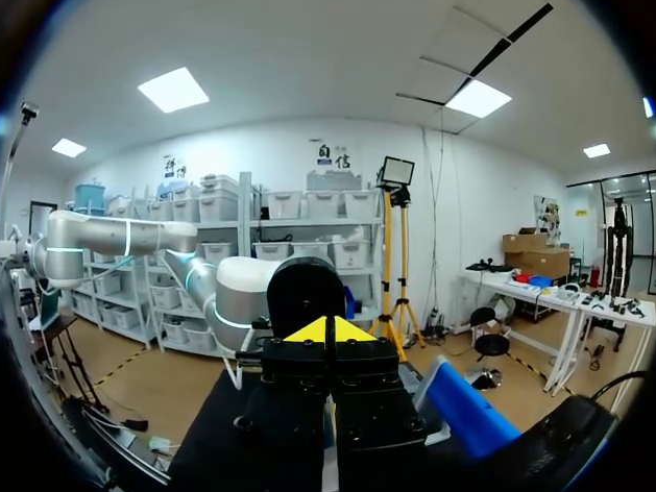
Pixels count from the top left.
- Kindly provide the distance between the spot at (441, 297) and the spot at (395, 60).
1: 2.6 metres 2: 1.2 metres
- 1
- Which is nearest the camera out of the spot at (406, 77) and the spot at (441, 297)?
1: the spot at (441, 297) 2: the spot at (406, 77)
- 2
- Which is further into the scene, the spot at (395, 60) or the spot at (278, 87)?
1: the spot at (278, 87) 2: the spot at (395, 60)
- 1
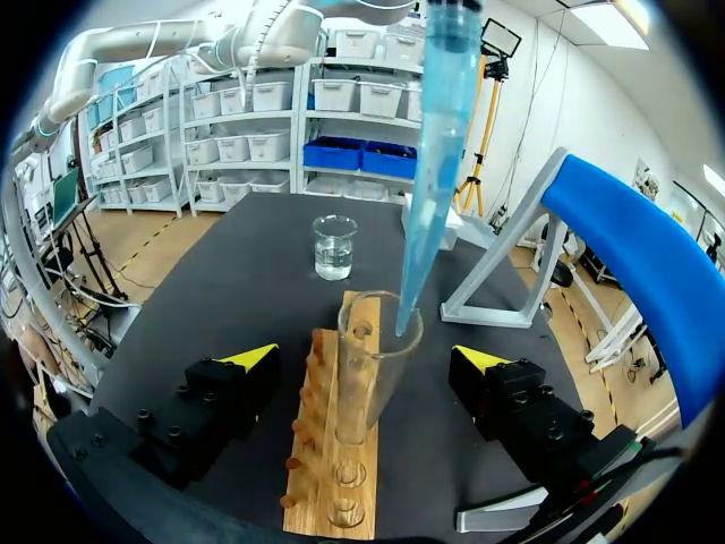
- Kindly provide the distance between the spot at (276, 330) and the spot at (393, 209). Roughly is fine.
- 0.4 metres.
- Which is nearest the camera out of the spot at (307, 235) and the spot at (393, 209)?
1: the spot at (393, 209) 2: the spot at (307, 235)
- 2
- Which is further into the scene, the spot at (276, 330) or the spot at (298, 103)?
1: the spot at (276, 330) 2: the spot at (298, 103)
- 2
